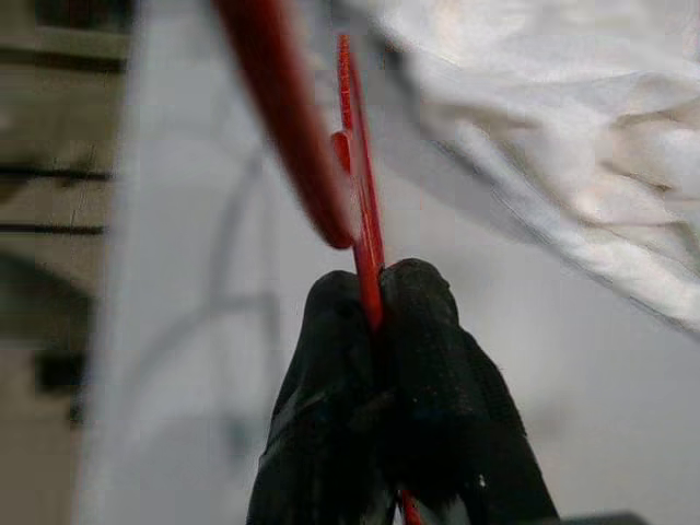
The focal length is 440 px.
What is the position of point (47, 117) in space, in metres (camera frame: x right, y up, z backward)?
(-0.603, 0.283, -0.873)

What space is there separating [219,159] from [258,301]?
0.207ft

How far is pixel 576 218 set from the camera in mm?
229

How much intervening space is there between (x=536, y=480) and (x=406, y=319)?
0.029 m

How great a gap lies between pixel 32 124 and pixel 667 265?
1.061 meters

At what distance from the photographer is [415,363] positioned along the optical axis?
0.214 feet

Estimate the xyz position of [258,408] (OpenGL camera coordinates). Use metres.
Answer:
(-0.027, -0.043, -0.129)

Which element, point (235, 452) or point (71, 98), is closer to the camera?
point (235, 452)

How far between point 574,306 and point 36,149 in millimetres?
1014

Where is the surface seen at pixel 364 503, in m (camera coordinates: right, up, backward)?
(0.002, -0.033, -0.059)

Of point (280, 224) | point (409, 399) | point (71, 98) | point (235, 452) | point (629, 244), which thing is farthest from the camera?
point (71, 98)

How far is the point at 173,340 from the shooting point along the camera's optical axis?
0.435ft

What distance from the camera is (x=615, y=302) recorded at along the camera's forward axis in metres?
0.207

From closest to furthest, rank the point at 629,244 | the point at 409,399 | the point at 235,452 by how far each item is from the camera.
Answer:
the point at 409,399, the point at 235,452, the point at 629,244

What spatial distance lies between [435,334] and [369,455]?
0.067 ft

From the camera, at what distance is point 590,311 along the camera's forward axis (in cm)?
19.8

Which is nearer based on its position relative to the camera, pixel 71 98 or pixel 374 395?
pixel 374 395

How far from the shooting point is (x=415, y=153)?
21.5 cm

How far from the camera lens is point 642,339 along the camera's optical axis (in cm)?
20.1

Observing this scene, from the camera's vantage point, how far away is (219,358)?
134 mm

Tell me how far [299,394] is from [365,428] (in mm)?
10

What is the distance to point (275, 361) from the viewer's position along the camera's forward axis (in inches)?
5.46
